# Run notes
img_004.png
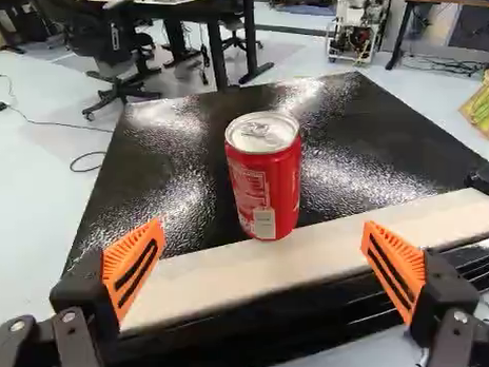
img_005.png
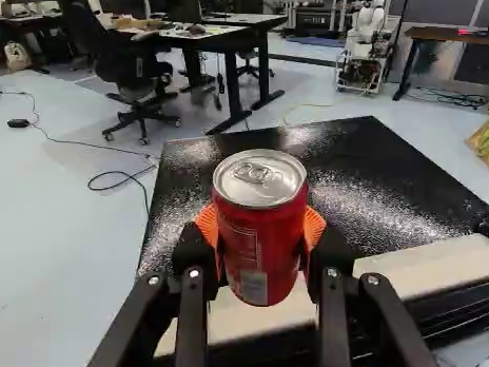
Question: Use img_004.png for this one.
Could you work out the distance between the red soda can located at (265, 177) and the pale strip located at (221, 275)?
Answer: 9.7 centimetres

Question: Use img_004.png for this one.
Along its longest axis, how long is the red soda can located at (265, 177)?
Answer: 11.1 centimetres

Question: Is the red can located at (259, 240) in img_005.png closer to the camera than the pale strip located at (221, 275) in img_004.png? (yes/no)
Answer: yes

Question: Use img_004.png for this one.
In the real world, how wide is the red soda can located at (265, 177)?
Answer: 5.3 centimetres

